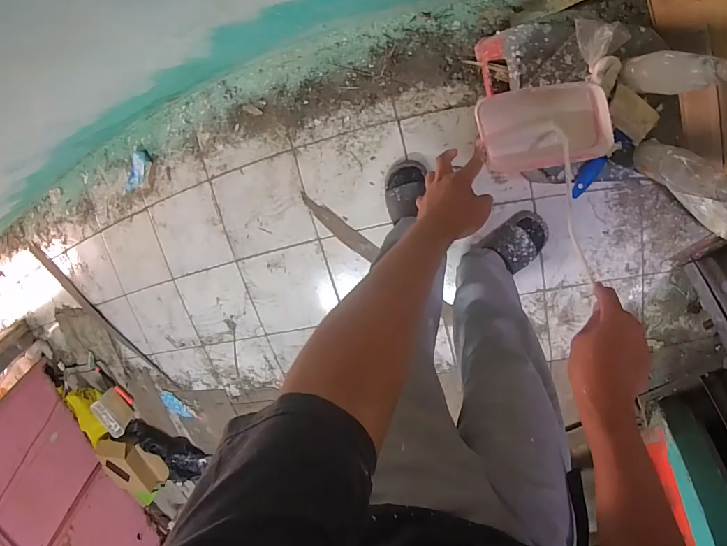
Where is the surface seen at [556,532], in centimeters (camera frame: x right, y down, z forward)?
(23.2, 33.1, 43.4)

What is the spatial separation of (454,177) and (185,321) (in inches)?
50.44

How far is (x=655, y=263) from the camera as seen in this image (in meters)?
1.027

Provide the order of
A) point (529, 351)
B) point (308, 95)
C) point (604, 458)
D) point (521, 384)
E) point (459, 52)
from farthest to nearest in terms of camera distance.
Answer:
point (308, 95) > point (459, 52) > point (529, 351) > point (521, 384) > point (604, 458)

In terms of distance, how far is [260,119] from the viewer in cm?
114.5

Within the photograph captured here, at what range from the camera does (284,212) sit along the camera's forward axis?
123.9cm

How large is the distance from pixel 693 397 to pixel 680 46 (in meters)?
1.111

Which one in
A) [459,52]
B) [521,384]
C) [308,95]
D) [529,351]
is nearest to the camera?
[521,384]

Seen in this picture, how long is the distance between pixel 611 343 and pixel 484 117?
1.191 ft

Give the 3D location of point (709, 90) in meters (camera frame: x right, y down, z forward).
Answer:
(0.668, -0.411, 0.612)

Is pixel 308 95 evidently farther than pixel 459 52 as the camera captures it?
Yes

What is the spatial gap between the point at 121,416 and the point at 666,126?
2.160 m

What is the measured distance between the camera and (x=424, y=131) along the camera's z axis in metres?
1.052

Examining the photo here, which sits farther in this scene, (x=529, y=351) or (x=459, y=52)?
(x=459, y=52)

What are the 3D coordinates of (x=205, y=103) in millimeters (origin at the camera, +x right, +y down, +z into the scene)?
(-494, -505, 1159)

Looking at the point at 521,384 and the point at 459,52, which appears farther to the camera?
the point at 459,52

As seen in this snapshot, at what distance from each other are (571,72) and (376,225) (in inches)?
28.43

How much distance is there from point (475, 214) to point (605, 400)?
260 millimetres

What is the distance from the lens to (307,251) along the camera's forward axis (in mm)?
1274

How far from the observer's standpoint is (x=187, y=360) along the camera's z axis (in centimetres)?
156.9

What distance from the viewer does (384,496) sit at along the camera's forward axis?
0.453 meters

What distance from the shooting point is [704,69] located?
0.954 feet

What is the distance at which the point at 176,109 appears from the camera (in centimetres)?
116.9
